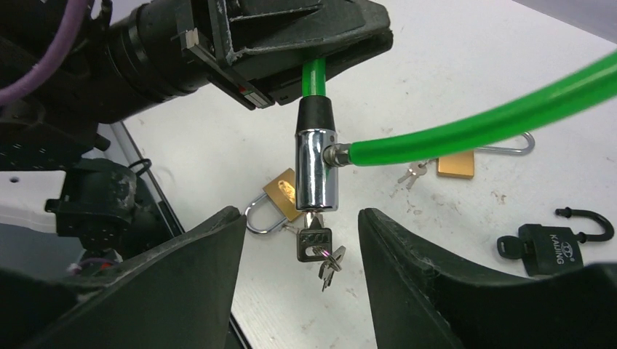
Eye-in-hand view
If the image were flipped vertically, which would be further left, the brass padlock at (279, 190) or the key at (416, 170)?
the brass padlock
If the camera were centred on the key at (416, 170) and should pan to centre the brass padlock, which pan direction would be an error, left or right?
right
